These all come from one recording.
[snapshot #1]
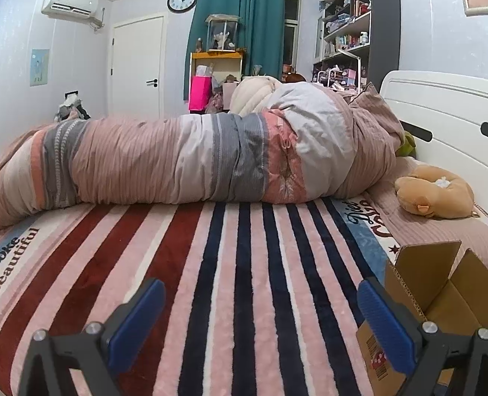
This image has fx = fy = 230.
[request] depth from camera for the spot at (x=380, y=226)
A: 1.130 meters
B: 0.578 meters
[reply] B
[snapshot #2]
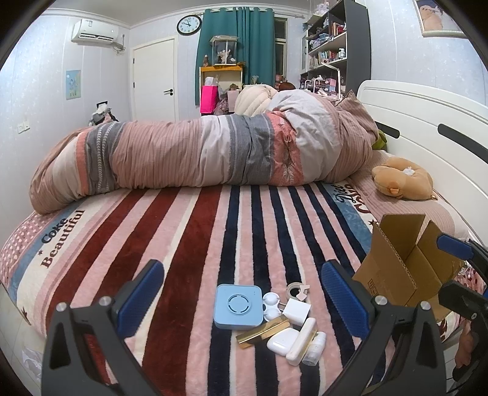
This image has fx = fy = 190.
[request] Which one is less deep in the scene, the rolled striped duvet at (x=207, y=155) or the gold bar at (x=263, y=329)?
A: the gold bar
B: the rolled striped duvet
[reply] A
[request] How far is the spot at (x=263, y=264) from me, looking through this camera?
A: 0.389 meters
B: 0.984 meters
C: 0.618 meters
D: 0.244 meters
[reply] A
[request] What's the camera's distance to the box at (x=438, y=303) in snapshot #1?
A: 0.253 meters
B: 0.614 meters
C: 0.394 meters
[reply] A
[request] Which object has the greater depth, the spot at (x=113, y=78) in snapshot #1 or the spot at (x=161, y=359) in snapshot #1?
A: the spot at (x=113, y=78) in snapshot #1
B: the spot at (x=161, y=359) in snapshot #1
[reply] A
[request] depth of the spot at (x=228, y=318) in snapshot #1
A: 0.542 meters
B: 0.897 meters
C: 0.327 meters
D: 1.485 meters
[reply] C
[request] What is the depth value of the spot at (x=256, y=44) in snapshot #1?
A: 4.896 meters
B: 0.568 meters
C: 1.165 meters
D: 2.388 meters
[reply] D
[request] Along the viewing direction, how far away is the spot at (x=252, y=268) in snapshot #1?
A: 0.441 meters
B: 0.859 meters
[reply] A
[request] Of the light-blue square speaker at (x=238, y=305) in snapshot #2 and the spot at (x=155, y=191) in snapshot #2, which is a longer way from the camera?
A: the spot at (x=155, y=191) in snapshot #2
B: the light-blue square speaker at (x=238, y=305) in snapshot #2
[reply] A
